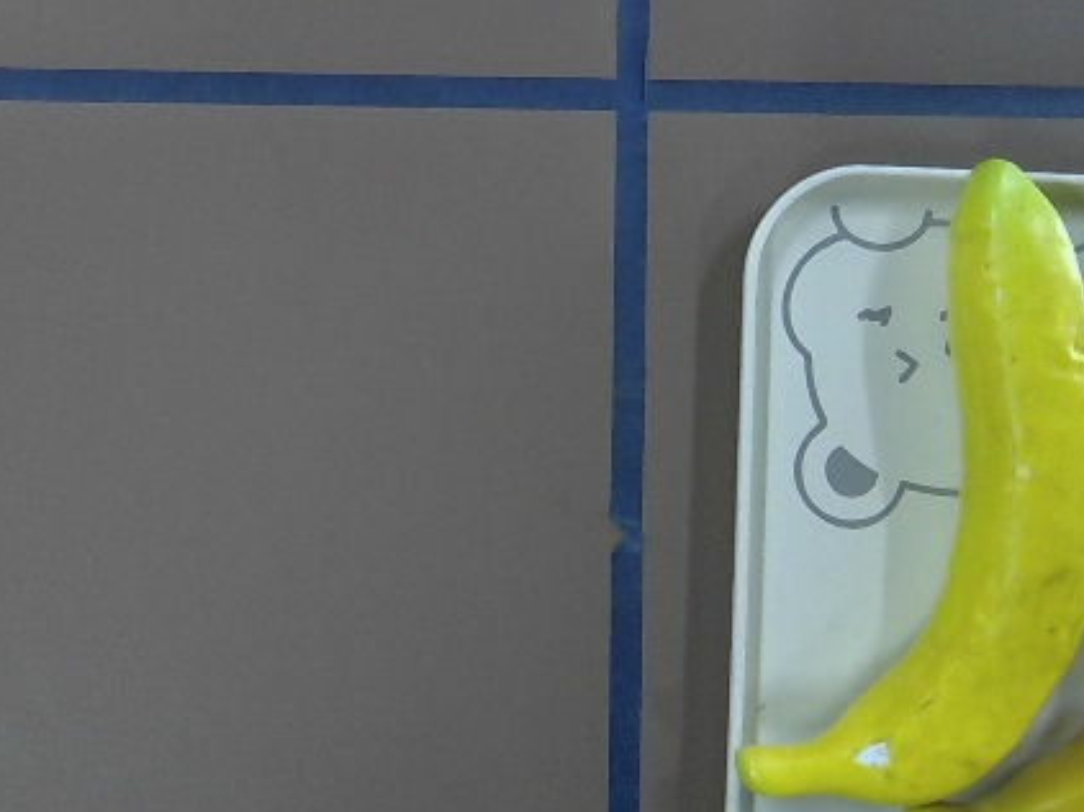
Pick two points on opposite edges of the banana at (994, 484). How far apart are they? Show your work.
Real size ~ 16.1 cm
Edges: (868, 800), (1078, 275)
Apparent size = sqrt((1078 - 868)**2 + (800 - 275)**2) = 565 px
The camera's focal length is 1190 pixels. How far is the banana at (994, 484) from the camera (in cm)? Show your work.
Distance from the camera = focal length * real size / apparent size = 1190 * 16.1 / 565 = 33.9 cm
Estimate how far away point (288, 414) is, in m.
0.37
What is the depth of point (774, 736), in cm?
36.6
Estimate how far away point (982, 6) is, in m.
0.37
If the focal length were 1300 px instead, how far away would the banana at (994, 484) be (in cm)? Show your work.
Distance from the camera = focal length * real size / apparent size = 1300 * 16.1 / 565 = 37.0 cm
